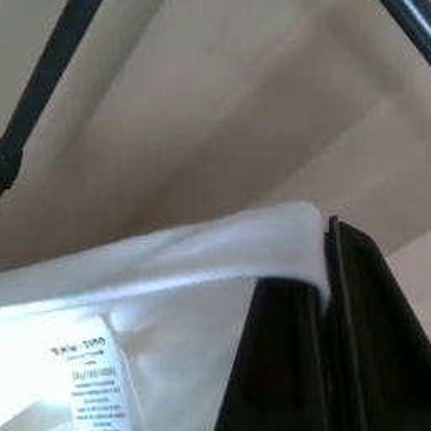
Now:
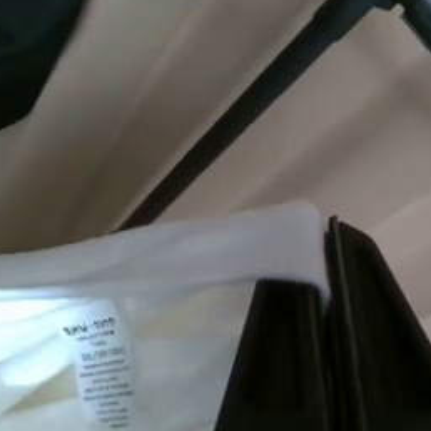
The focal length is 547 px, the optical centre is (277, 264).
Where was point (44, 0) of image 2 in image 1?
out of view
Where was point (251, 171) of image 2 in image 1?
[189, 115]
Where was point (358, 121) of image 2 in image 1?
[288, 53]
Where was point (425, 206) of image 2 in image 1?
[356, 144]
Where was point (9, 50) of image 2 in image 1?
out of view
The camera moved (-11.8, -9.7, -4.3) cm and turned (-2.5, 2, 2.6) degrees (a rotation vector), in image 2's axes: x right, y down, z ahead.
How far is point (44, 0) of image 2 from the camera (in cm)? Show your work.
In image 1: out of view, so can't triangulate
Depth by eye ≈ 56.1 cm
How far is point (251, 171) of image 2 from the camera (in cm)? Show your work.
In image 1: (189, 115)
Lens distortion: small
Corrected for the turn = (189, 115) rotated by (2.5, -2, -2.6) degrees = (161, 93)
Parallax in x = 161 - 251 = -90 px
Pixels from centre = 161 - 277 = -116 px
Depth = (focal length × move right - pixels from centre × move ahead) / parallax = (547 × (-11.8) - (-116) × (-4.3)) / (-90) = (-6454.6 - 498.8) / (-90) = -6953.4 / (-90) = 77.3 cm
